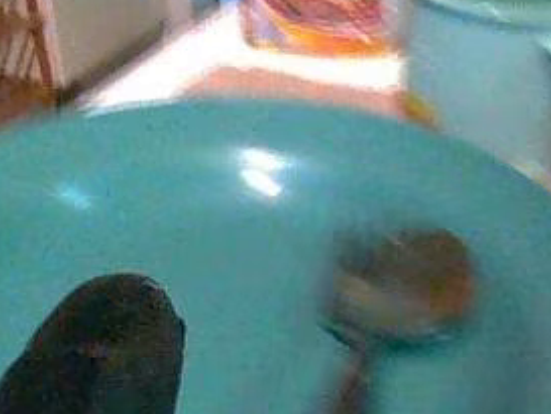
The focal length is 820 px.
Input: Say the depth of the surface at (x=13, y=261).
Output: 266 mm.
Input: Say the depth of the surface at (x=307, y=23).
Output: 448 mm.
Input: Say the depth of the surface at (x=160, y=138).
Output: 308 mm.
Input: Say the depth of the surface at (x=481, y=162).
Output: 281 mm.
Input: Say the depth of the surface at (x=61, y=174).
Output: 293 mm.
Input: Say the depth of the surface at (x=130, y=370).
Output: 80 mm.
Input: Quick one: depth of the surface at (x=531, y=360)?
Output: 212 mm.
Input: what is distance between the surface at (x=160, y=138) and the surface at (x=130, y=370)
Output: 233 mm.
